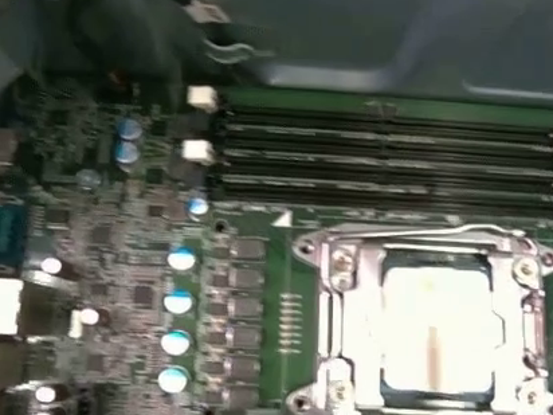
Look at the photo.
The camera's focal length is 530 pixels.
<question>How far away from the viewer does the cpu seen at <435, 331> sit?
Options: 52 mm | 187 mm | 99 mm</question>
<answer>187 mm</answer>
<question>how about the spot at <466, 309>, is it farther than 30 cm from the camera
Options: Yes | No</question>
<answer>No</answer>
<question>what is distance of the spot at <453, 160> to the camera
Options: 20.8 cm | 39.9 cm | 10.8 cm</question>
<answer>20.8 cm</answer>
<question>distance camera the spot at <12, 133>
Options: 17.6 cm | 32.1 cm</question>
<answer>17.6 cm</answer>
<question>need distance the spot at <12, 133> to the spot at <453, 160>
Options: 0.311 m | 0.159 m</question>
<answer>0.159 m</answer>
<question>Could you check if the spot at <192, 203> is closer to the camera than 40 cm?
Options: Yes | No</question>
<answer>Yes</answer>
